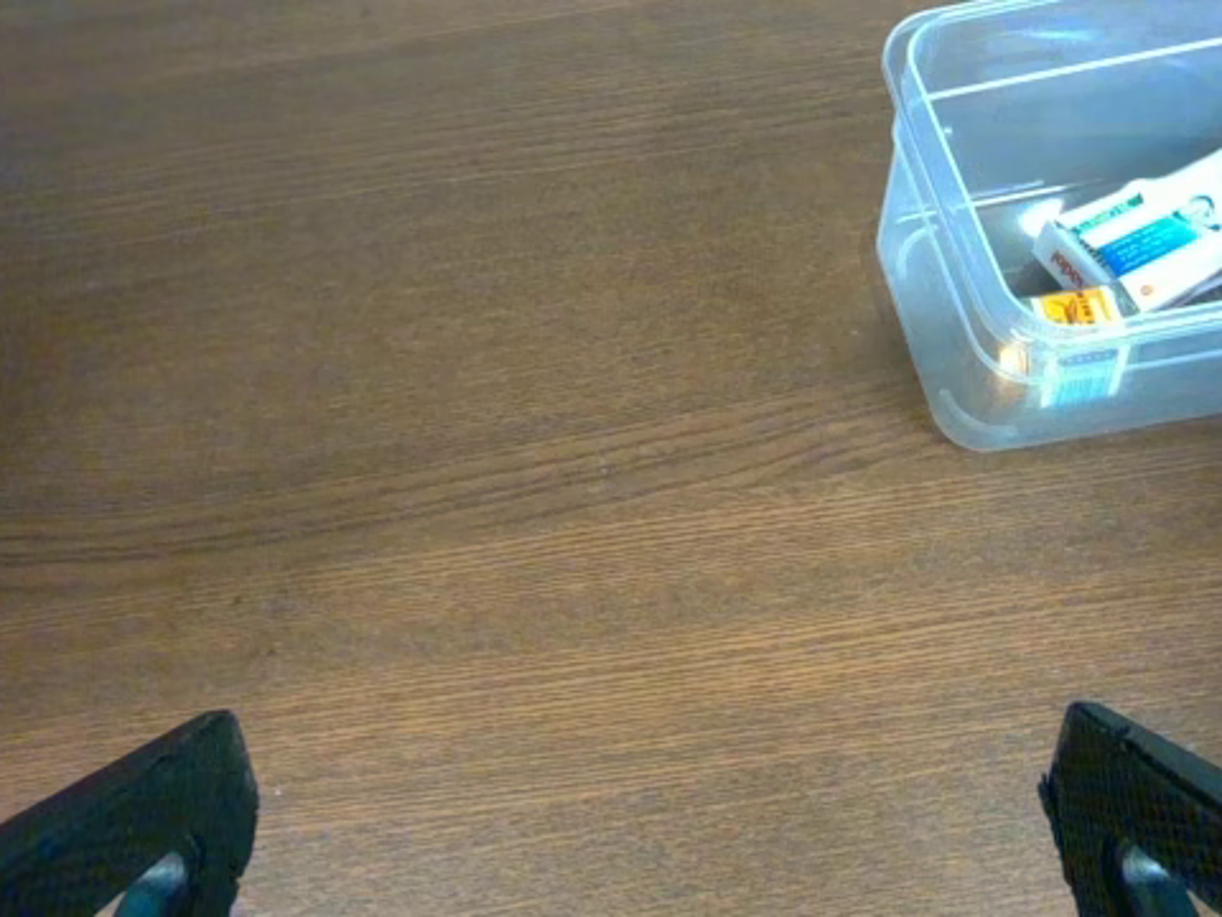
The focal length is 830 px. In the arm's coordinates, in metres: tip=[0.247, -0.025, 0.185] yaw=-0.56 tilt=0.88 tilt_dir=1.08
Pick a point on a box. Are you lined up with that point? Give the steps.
Box: pixel (1067, 98)
Where the gripper would land if lowered straight down: (702, 806)
Error right in the image ≈ 0.142 m
Error up in the image ≈ 0.247 m
Image right, in the arm's axes = (cos(yaw), sin(yaw)) = (cos(-0.56), sin(-0.56)) = (0.847, -0.531)
Image up, in the arm's axes = (-sin(yaw), cos(yaw)) = (0.531, 0.847)
Move = error right × image right + error up × image up = 0.142 × (0.847, -0.531) + 0.247 × (0.531, 0.847) = (0.251, 0.134) m
New position = tip + move = (0.247, -0.025) + (0.251, 0.134) = (0.498, 0.109) m
Distance to move = √(0.251² + 0.134²) = 0.285 m
Lined up (within 0.02 m)? 0.285 ≥ 0.02, so no
